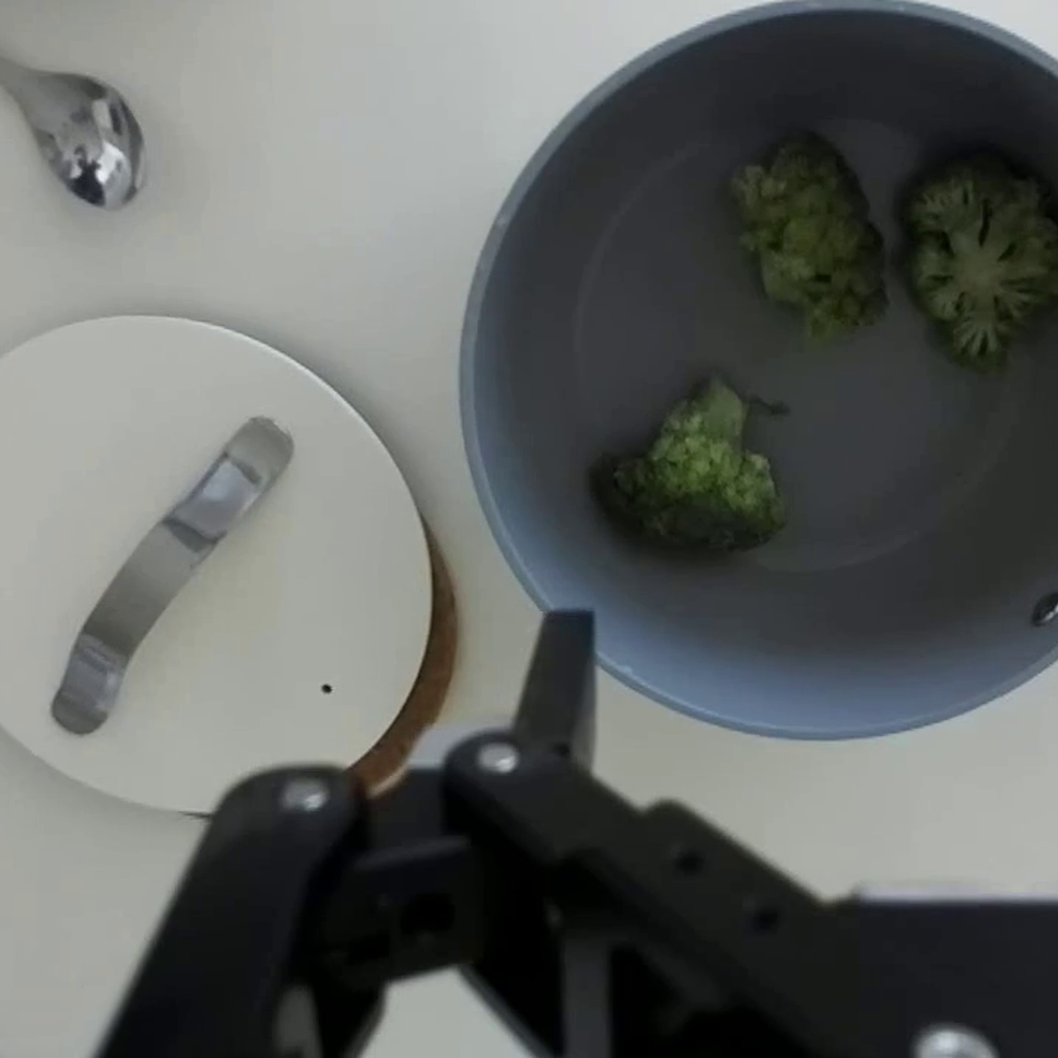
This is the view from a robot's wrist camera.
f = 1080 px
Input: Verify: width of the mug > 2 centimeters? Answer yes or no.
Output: Not in this picture.
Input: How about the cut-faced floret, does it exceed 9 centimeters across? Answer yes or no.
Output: No.
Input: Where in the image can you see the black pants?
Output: Black pants not visible.
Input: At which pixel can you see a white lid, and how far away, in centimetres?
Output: column 246, row 661, 42.4 centimeters
